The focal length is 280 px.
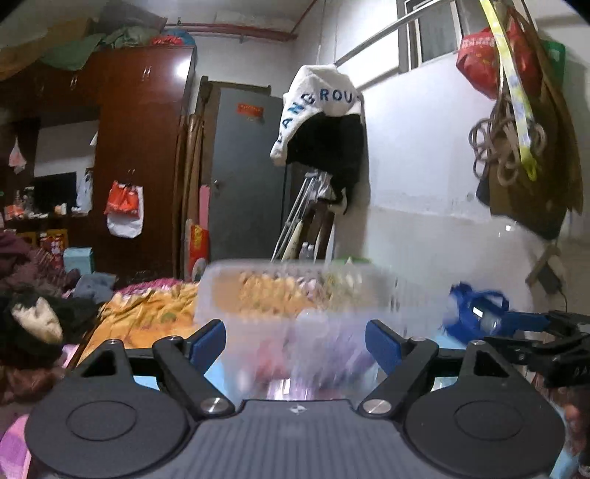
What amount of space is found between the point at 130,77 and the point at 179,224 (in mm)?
1519

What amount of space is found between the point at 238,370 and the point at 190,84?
2.877 metres

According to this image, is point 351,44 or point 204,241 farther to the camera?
point 204,241

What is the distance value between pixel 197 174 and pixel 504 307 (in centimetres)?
265.4

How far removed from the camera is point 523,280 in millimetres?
579

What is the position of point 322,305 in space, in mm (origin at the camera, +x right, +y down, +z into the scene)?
(40, 63, 387)

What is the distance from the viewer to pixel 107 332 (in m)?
0.837

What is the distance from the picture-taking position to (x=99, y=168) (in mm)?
1859

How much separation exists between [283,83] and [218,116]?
0.891 meters

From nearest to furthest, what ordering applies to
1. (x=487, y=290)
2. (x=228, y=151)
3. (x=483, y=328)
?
(x=483, y=328) < (x=487, y=290) < (x=228, y=151)

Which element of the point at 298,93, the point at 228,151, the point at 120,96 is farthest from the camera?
the point at 228,151

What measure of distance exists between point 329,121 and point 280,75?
1.919 metres

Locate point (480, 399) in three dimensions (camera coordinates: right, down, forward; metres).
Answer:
(0.049, 0.037, 0.054)

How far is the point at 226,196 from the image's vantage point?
2.632 m

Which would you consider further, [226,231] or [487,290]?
[226,231]

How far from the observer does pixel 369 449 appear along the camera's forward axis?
0.152ft

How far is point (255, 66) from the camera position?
8.203 ft

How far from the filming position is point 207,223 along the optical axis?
8.623 ft

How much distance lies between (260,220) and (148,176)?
1220 millimetres

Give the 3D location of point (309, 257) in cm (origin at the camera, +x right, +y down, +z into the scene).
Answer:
(9.4, -2.3, 175.2)

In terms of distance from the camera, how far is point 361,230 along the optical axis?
1453mm

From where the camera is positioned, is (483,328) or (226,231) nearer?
(483,328)

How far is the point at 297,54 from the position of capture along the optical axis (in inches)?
93.84
